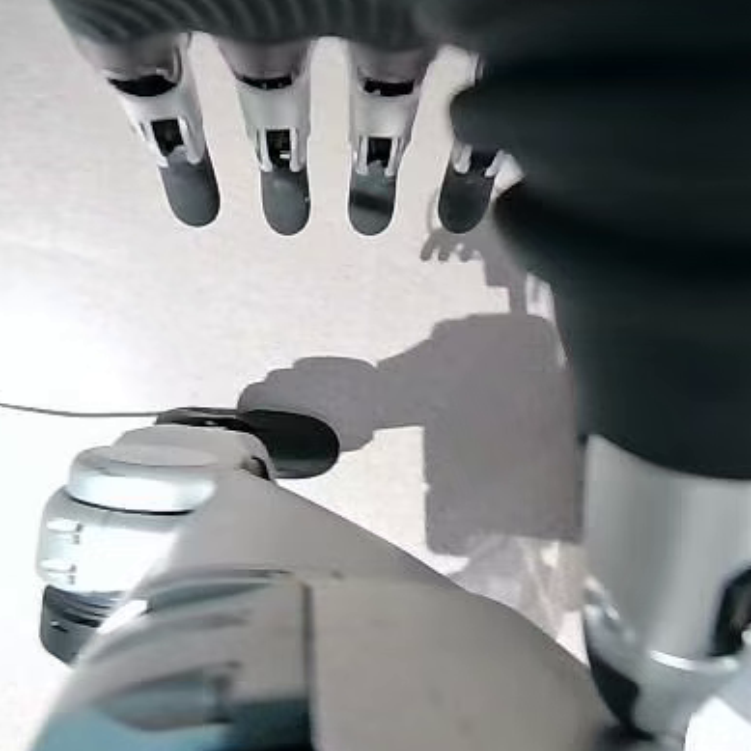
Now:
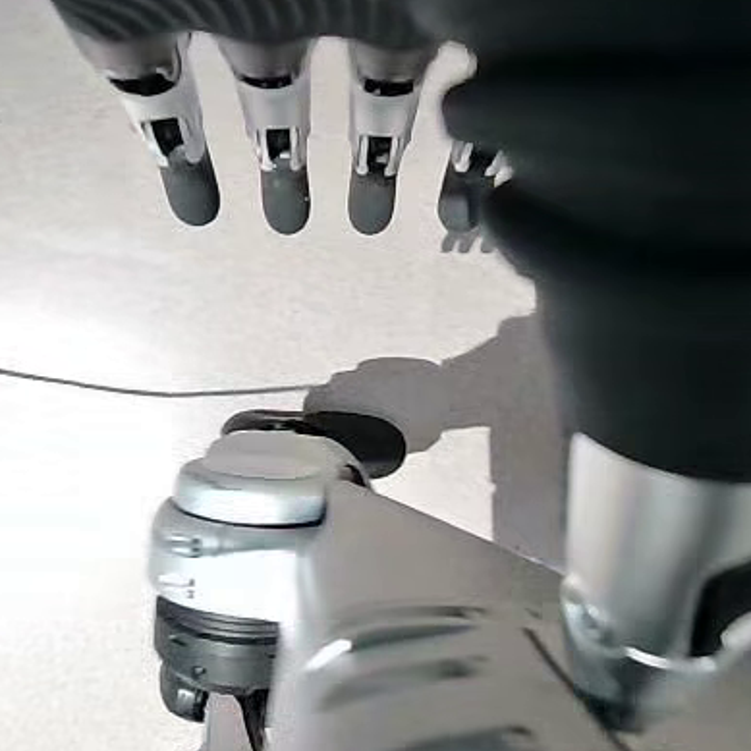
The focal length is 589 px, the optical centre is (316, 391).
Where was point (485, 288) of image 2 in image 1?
[422, 290]
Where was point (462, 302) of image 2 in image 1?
[398, 304]
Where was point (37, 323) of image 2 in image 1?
out of view
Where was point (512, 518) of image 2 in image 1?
[445, 516]
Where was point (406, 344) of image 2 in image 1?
[342, 344]
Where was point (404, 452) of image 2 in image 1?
[337, 451]
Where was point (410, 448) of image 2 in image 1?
[343, 447]
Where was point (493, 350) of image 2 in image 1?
[427, 351]
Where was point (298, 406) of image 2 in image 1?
[232, 404]
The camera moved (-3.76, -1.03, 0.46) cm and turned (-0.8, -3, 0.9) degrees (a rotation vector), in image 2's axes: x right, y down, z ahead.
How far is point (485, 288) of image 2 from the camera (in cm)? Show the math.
In image 1: (422, 290)
Lens distortion: small
Without the rotation = (422, 290) rotated by (0.8, 3, -0.9) degrees = (453, 278)
Disparity in x = 453 − 485 = -32 px
Pixels from centre = 453 − 316 = 137 px
Depth = (focal length × move right − pixels from centre × move ahead) ÷ disparity = (589 × (-3.76) − 137 × 0.46) ÷ (-32) = (-2214.64 − 63.02) ÷ (-32) = -2277.66 ÷ (-32) = 71.2 cm
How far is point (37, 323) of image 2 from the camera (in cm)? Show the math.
In image 1: out of view, so can't triangulate
Estimated depth ≈ 61.3 cm
